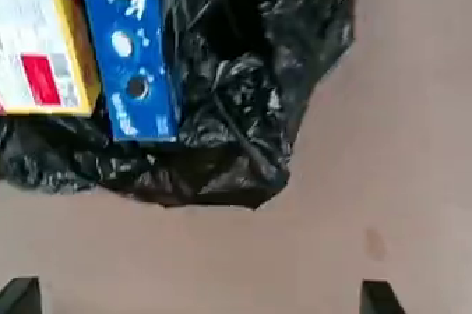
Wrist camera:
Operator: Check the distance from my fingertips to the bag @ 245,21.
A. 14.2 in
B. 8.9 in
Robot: B
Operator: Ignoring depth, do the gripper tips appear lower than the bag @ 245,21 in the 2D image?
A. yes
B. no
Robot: A
